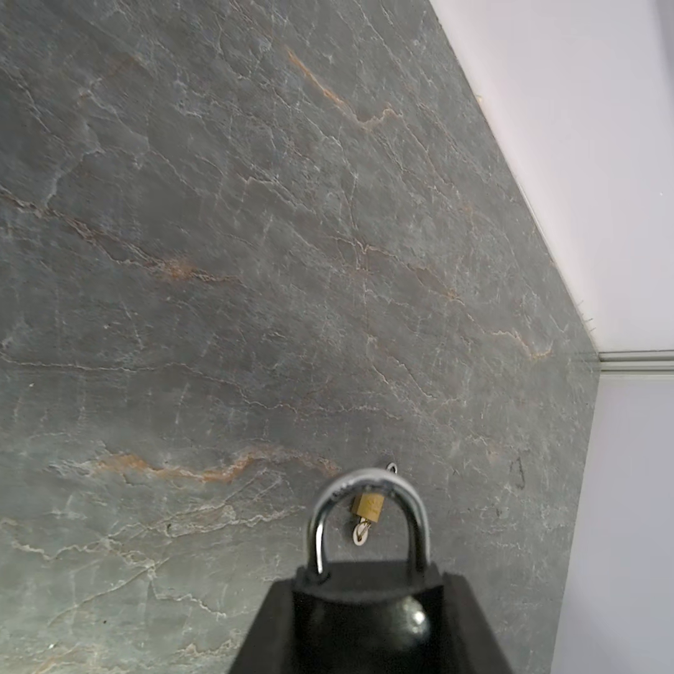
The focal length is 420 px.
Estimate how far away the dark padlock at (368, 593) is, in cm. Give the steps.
Real span ≈ 3.0 cm
Edges: (293, 593), (442, 593)
Apparent span = 442 − 293 = 149 px
Depth = focal length × real span / apparent span = 420 × 3.0 / 149 = 8.5 cm
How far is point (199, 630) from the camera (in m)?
0.240
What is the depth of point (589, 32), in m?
0.412
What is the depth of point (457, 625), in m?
0.077
